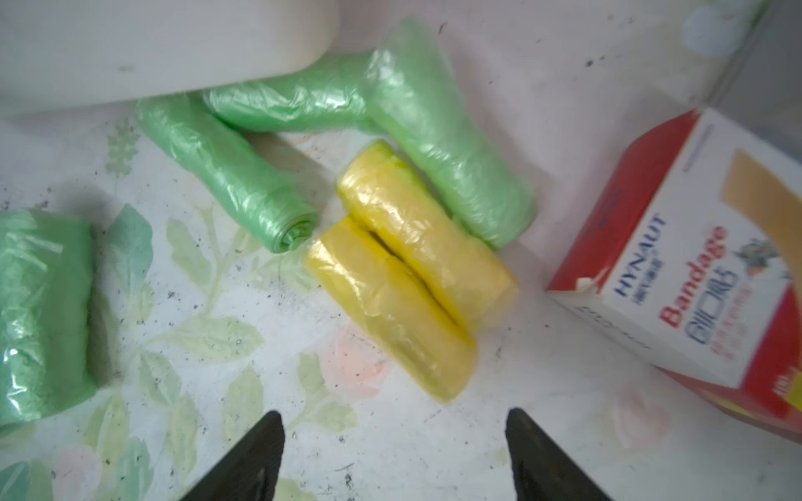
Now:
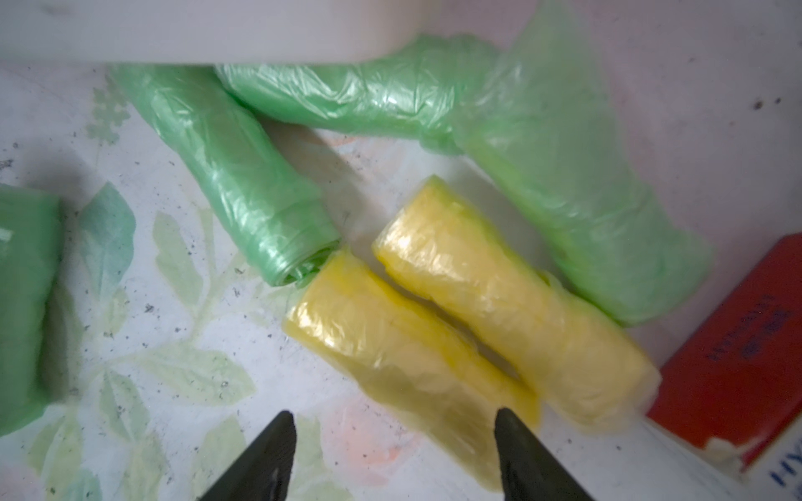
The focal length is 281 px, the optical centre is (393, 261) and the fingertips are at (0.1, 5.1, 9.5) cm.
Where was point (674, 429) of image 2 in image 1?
[563, 288]
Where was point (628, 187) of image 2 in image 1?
[470, 137]
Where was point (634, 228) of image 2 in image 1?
[478, 169]
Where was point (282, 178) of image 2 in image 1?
[268, 170]
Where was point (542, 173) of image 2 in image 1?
[414, 125]
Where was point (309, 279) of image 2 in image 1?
[299, 241]
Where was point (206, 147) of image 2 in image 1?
[213, 158]
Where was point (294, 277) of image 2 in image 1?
[285, 242]
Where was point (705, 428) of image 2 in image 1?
[576, 277]
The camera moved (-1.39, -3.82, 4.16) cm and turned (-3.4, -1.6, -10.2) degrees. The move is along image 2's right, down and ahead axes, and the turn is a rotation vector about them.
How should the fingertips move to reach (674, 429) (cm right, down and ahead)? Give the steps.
Match in image 1: (563, 288)
Lens distortion: small
Without the rotation = (563, 288) rotated by (3.4, 1.6, 10.2) degrees = (566, 302)
Shift in y = 302 − 429 = -127 px
Pixels from centre = 302 − 261 = 41 px
Depth = (focal length × move down − pixels from centre × move ahead) / shift = (281 × (-3.82) − 41 × 4.16) / (-127) = (-1073.42 − 170.56) / (-127) = -1243.98 / (-127) = 9.8 cm
Right of the camera ≈ 9.8 cm
Down from the camera ≈ 5.5 cm
From the fingertips = (right, down, depth) − fingertips = (9.8, 5.5, 9.8) − (0.1, 5.1, 9.5) = (9.7, 0.4, 0.3) cm
Between the fingers? no
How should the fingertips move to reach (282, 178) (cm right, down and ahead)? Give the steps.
Match in image 1: (268, 170)
Lens distortion: small
Without the rotation = (268, 170) rotated by (3.4, 1.6, 10.2) degrees = (294, 132)
Shift in y = 132 − 178 = -46 px
Pixels from centre = 132 − 261 = -129 px
Depth = (focal length × move down − pixels from centre × move ahead) / shift = (281 × (-3.82) − (-129) × 4.16) / (-46) = (-1073.42 − (-536.64)) / (-46) = -536.78 / (-46) = 11.7 cm
Right of the camera ≈ -4.6 cm
Down from the camera ≈ -3.2 cm
From the fingertips = (right, down, depth) − fingertips = (-4.6, -3.2, 11.7) − (0.1, 5.1, 9.5) = (-4.7, -8.3, 2.2) cm
Between the fingers? no
